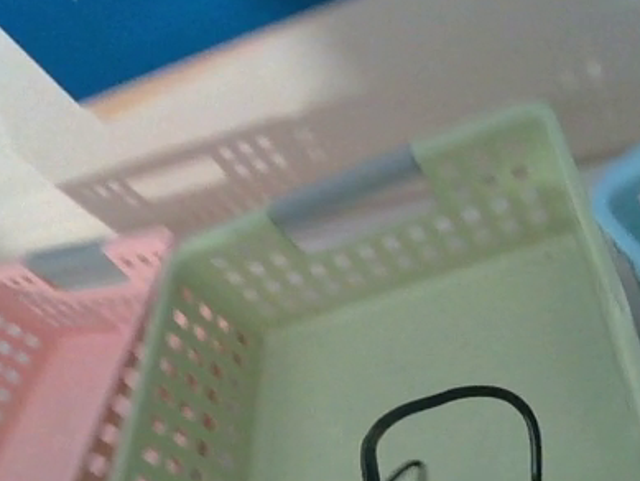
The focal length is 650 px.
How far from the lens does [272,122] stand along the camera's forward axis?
407 mm

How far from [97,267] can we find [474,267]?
231 mm

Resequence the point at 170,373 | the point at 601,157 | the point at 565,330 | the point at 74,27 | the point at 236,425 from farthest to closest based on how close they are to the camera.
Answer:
the point at 74,27 → the point at 601,157 → the point at 236,425 → the point at 170,373 → the point at 565,330

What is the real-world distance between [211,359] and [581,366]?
18.5 cm

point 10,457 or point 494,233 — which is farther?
point 10,457

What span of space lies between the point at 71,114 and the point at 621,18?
0.338 metres

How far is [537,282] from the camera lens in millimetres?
312

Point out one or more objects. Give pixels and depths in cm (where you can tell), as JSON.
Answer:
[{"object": "single black cable", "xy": [453, 394]}, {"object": "green basket", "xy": [196, 420], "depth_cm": 31.5}]

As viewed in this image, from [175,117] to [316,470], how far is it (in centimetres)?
23.8

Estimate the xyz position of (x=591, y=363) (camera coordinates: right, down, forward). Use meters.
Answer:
(0.118, 0.053, 0.270)

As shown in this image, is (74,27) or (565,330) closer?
(565,330)

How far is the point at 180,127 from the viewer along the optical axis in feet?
1.410

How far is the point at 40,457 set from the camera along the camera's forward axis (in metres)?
0.433

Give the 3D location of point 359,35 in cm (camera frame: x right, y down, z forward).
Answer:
(2.1, -10.6, 34.2)

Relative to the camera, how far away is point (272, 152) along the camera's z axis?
42.7cm

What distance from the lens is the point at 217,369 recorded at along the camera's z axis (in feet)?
1.130

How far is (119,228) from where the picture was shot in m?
0.541

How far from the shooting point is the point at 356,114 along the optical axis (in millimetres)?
385
